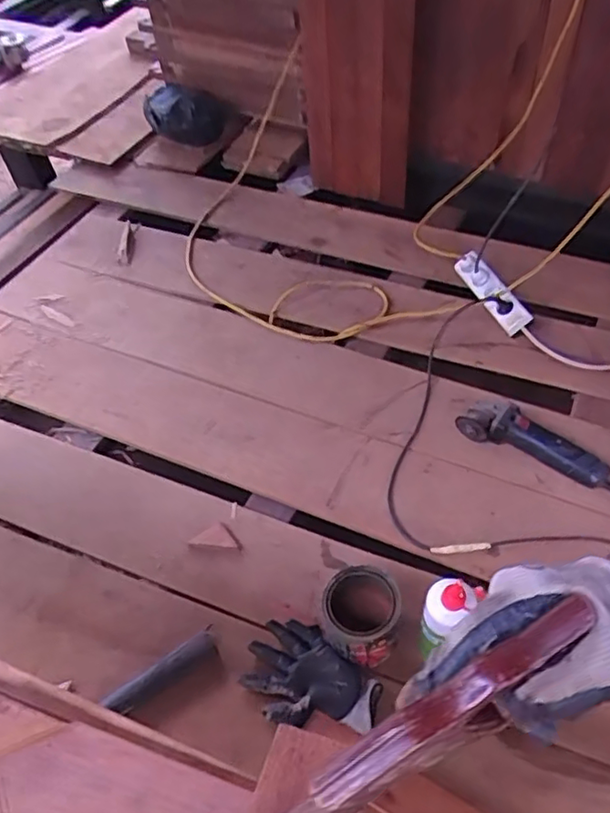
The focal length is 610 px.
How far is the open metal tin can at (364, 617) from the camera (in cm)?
90.0
